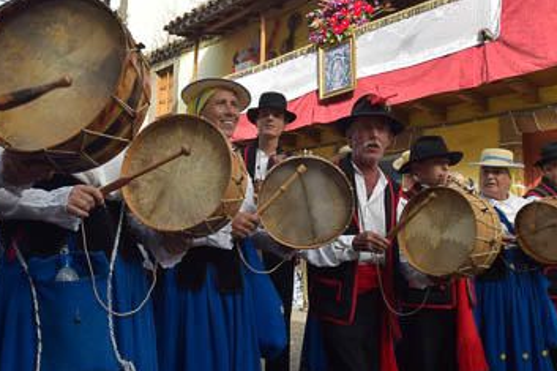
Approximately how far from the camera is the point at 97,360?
1.83 meters

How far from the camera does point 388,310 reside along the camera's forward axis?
10.7ft

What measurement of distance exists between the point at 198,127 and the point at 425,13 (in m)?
7.49

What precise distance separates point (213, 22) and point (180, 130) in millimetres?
11647

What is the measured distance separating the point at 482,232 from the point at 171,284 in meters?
1.75

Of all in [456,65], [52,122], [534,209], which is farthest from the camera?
[456,65]

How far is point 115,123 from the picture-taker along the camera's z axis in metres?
1.31

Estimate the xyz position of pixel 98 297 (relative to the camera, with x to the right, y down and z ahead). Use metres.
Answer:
(-0.66, 0.41, 1.90)

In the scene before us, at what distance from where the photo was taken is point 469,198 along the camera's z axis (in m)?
3.29

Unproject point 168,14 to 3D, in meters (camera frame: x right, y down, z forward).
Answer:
(-4.06, -6.19, 19.19)

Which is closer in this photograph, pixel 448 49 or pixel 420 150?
pixel 420 150

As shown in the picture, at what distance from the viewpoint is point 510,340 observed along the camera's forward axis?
421 cm

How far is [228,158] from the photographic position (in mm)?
2238

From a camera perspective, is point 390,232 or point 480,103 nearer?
point 390,232

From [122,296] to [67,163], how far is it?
90 centimetres

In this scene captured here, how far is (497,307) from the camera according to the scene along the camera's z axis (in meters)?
4.25

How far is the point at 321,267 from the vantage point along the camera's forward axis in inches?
120

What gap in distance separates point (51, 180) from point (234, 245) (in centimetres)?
103

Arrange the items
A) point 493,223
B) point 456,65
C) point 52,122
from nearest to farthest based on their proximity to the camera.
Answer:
point 52,122
point 493,223
point 456,65

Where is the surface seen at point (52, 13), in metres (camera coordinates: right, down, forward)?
(-0.60, -0.46, 1.36)

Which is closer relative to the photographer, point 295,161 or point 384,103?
point 295,161

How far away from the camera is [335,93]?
988 cm

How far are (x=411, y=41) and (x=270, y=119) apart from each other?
5.52m
